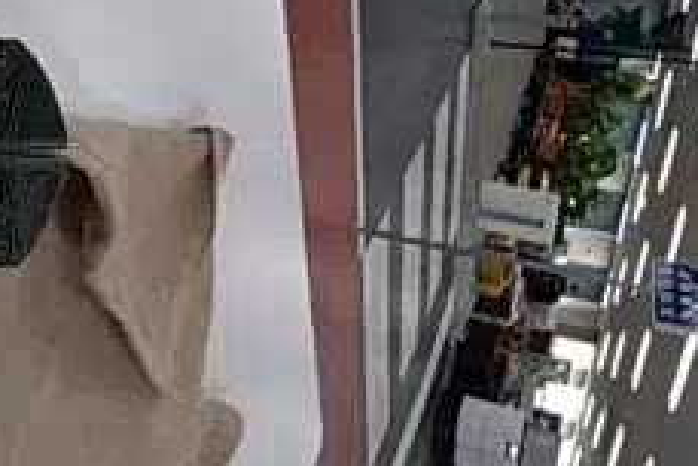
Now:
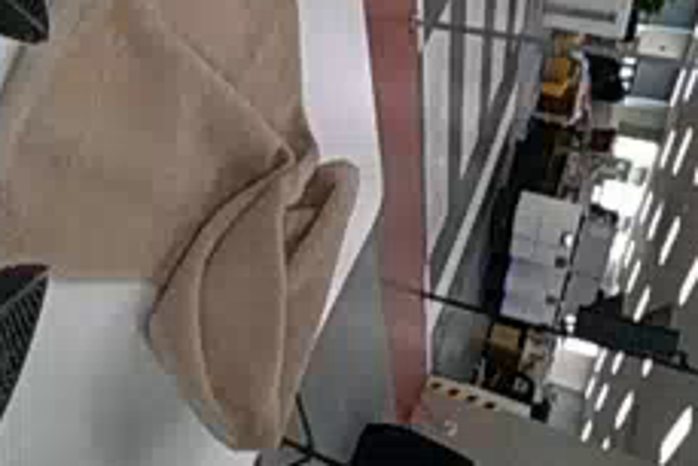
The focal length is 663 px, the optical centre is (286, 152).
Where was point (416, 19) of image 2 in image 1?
[356, 225]
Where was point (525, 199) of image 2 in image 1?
[467, 406]
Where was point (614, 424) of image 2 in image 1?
out of view
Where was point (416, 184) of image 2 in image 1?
[356, 390]
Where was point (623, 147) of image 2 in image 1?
[561, 348]
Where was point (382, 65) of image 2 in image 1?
[324, 270]
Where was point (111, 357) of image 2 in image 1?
out of view
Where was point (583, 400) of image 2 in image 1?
out of view
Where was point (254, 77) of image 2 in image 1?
[204, 357]
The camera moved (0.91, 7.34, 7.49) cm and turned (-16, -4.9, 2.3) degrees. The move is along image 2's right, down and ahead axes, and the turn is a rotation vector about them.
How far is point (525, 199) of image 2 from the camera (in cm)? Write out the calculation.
Match in image 1: (467, 406)
Lens distortion: small
Without the rotation = (467, 406) rotated by (16, 4.9, -2.3) degrees = (522, 205)
Parallax in y = 205 - 199 = 6 px, too small to triangulate
Estimated depth: about 832.8 cm
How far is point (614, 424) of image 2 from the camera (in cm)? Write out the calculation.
Match in image 1: out of view, so can't triangulate
Estimated depth: about 812.6 cm
